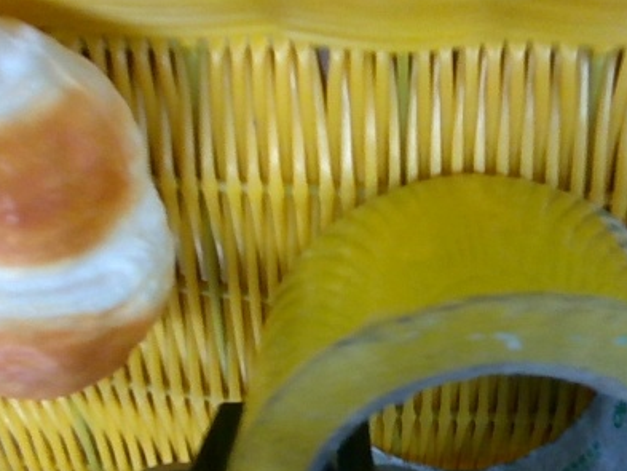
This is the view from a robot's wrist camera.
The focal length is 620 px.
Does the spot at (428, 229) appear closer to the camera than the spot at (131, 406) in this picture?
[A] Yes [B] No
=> A
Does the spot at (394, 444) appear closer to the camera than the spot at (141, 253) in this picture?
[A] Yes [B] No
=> B
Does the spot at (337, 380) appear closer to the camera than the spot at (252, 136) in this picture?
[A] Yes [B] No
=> A
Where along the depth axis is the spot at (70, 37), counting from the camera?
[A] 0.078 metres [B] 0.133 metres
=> B
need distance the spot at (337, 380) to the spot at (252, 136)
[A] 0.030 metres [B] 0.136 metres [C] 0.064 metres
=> C
